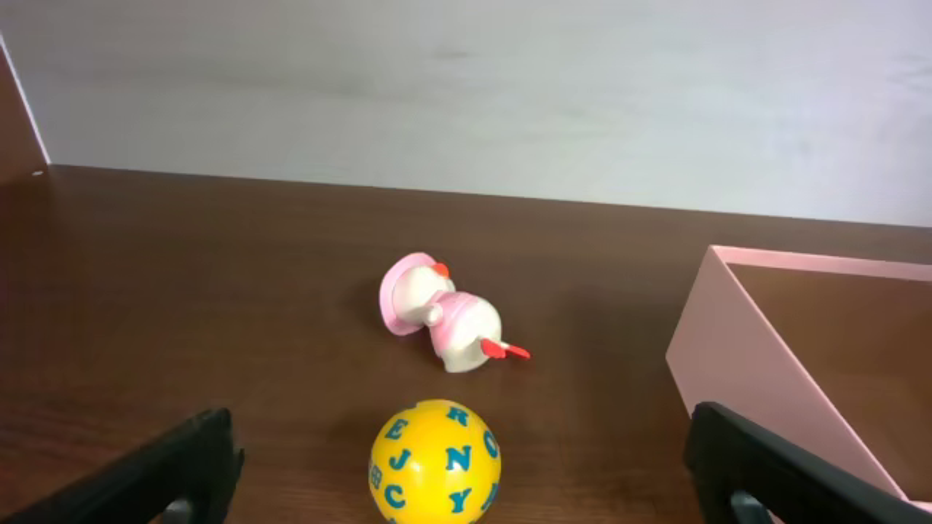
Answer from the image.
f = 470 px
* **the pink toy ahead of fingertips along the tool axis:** 231 millimetres.
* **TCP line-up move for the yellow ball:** 15 millimetres to the left, then 110 millimetres down.
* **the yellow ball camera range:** 222 millimetres.
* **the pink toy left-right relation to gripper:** Left.
